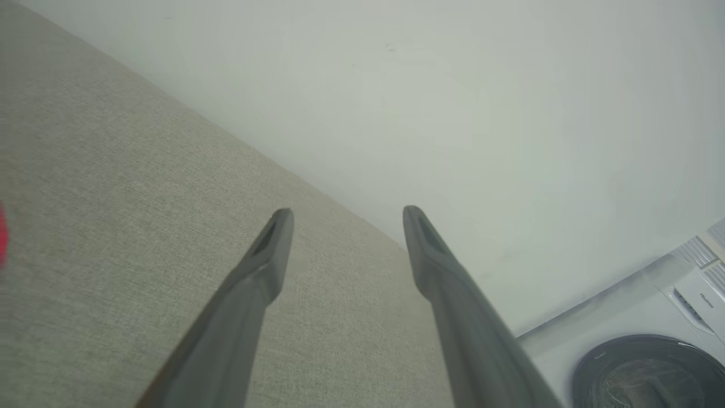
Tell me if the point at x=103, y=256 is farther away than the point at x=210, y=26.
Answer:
No.
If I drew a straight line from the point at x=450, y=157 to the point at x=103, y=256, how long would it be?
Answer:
62.9 centimetres.
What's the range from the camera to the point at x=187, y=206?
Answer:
24.8 centimetres.
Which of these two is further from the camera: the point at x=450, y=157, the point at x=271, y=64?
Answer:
The point at x=450, y=157.
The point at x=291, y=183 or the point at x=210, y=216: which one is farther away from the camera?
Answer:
The point at x=291, y=183.
